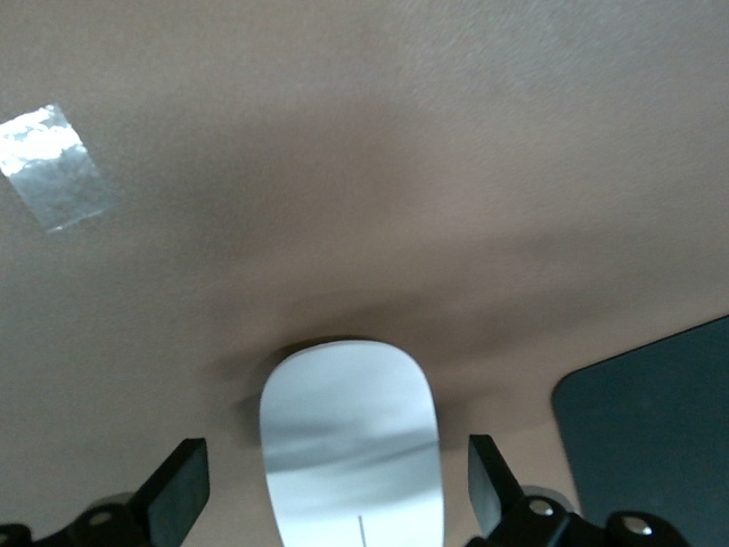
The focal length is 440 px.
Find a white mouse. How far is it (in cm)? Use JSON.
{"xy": [350, 426], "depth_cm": 14.7}
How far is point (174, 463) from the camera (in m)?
0.131
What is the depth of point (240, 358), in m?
0.154
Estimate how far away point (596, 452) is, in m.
0.181
